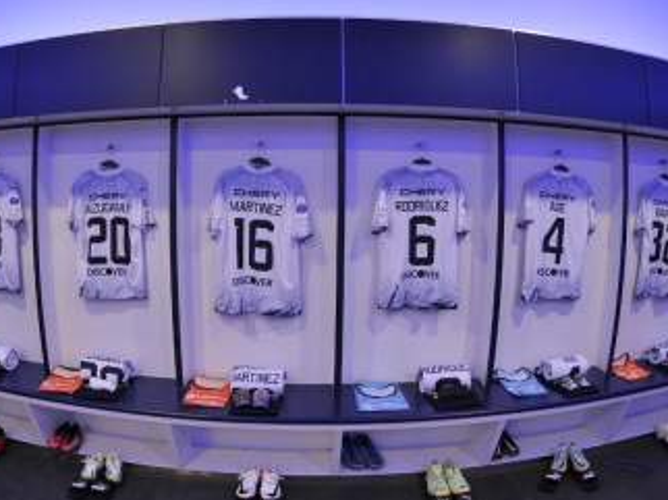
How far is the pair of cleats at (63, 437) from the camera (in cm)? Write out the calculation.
Edge pixels: (65, 421), (65, 457)
True size ≈ 28.8 cm
Apparent size = 457 − 421 = 36 px
Focal length ≈ 320 px
Depth = focal length × true size ÷ apparent size = 320 × 28.8 ÷ 36 = 256.0 cm
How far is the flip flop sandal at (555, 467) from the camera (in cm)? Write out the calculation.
Edge pixels: (567, 444), (543, 490)
True size ≈ 39.1 cm
Apparent size = √((567 − 543)² + (490 − 444)²) = 52 px
Depth = focal length × true size ÷ apparent size = 320 × 39.1 ÷ 52 = 240.6 cm
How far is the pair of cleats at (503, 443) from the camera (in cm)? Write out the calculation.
Edge pixels: (505, 429), (505, 457)
True size ≈ 21.9 cm
Apparent size = 457 − 429 = 28 px
Depth = focal length × true size ÷ apparent size = 320 × 21.9 ÷ 28 = 250.3 cm
